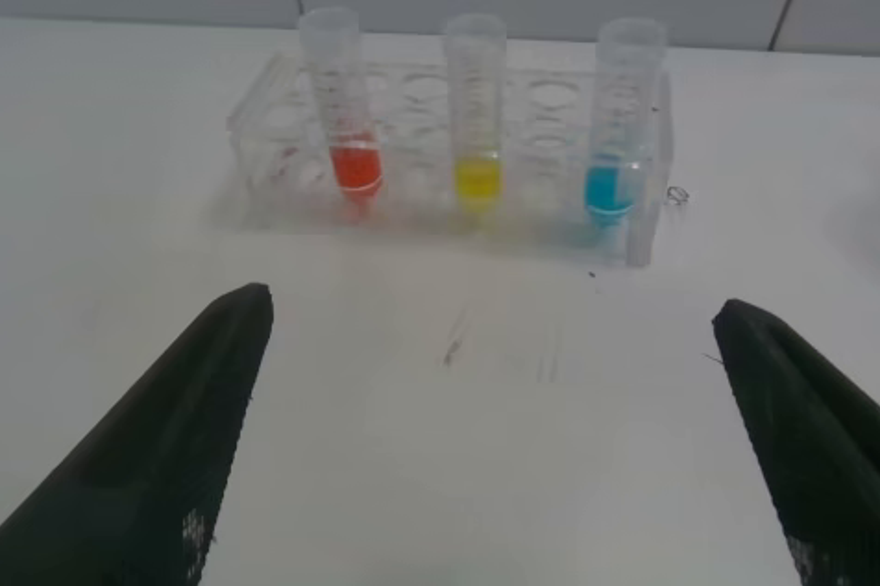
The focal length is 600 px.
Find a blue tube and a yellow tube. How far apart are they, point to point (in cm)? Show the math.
Blue tube: pixel (618, 141), depth ≈ 30.0 cm
Yellow tube: pixel (476, 134), depth ≈ 31.9 cm
Difference in the image plane ≈ 7.1 cm
Depth difference = 31.9 - 30.0 = 1.9 cm
Distance = sqrt(difference in the image plane^2 + depth difference^2) = sqrt(7.1^2 + 1.9^2) = 7.3 cm
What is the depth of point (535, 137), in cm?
33.8
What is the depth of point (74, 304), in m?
0.366
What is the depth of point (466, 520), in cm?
26.1
